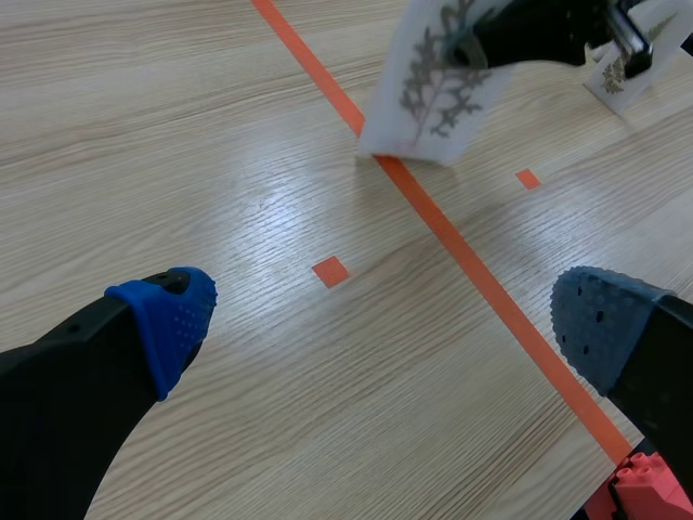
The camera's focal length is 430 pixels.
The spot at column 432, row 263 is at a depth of 0.320 m.
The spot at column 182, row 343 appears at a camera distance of 0.098 m.
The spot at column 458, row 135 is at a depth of 0.337 m.
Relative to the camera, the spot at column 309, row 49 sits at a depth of 0.407 m.
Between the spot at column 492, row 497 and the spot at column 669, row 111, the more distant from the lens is the spot at column 669, row 111.
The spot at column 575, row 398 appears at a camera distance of 0.292 m.
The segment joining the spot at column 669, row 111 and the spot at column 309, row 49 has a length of 0.410 m.
